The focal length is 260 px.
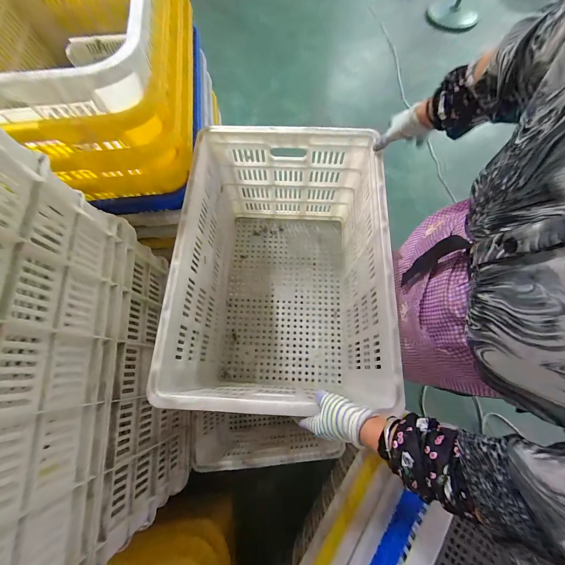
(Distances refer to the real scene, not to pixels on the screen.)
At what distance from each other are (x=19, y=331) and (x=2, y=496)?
202 millimetres

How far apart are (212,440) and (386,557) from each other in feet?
1.897

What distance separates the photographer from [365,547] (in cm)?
56.7

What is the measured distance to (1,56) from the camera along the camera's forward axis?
857 millimetres

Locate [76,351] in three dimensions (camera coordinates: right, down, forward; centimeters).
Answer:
(-36.0, 12.0, 44.9)

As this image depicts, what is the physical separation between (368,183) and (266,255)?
46.1 centimetres

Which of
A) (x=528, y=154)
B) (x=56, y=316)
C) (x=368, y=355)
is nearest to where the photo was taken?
(x=528, y=154)

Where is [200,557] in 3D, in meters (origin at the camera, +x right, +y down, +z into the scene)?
(-0.226, 0.762, 0.714)

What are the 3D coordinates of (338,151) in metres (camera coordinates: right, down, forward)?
(0.162, -0.377, 0.741)

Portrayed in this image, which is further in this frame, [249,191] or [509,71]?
[249,191]

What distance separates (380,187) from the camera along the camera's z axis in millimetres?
629

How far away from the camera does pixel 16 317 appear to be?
0.357 m

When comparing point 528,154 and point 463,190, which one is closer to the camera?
point 528,154

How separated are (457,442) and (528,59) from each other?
1.508ft

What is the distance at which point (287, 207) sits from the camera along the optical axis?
1.036 metres

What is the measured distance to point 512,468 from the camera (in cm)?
26.2

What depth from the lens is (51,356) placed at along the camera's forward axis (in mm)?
407

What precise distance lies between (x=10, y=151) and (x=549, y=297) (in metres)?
0.640

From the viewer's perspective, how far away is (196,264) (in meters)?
0.657

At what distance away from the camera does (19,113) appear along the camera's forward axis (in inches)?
20.76

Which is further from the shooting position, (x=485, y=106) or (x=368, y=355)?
(x=368, y=355)

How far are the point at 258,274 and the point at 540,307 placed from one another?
2.803 feet

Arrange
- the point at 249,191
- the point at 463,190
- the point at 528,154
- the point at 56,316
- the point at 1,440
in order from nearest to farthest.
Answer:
the point at 528,154, the point at 1,440, the point at 56,316, the point at 249,191, the point at 463,190
